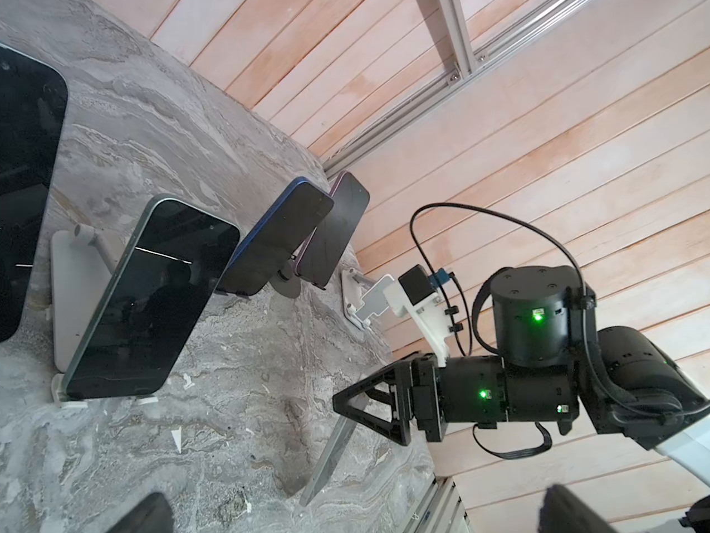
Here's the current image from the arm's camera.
- fingertip plane to the white stand @ (86, 250) (centimetres): 22.8
- lateral gap from the gripper to the phone @ (182, 243) (centimetres): left: 11.3
- the phone @ (182, 243) offset above or below gripper aim (wrist camera) (centimetres): up: 0.4
- fingertip-to-white stand @ (86, 250) lateral offset (centimetres): left: 21.5
- the phone @ (182, 243) camera depth (centimetres): 25.2
